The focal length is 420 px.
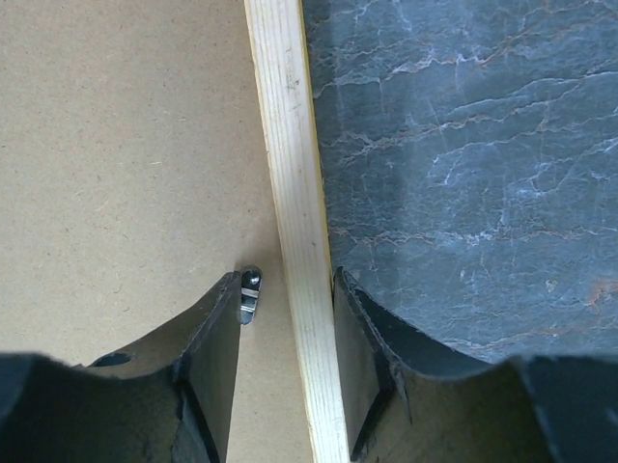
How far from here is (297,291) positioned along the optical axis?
14.2 cm

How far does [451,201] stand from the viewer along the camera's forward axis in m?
0.15

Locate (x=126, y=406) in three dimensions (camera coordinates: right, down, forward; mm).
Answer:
(-21, 20, 47)

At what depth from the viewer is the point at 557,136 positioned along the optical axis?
141 mm

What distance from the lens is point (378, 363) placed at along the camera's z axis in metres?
0.07

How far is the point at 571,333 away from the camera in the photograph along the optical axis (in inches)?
6.51

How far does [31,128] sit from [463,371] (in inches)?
5.83

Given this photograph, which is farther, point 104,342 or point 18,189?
point 104,342

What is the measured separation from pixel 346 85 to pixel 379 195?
39mm

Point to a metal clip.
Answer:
(249, 292)

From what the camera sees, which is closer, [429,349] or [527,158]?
[429,349]

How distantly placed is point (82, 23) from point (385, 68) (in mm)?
96

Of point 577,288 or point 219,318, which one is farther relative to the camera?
point 577,288

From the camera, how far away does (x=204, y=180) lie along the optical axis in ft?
0.46

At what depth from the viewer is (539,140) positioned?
0.465 ft

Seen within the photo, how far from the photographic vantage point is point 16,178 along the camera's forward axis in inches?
5.59

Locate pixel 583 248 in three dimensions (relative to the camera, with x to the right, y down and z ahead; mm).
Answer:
(99, 6, 154)

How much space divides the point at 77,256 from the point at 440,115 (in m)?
0.14
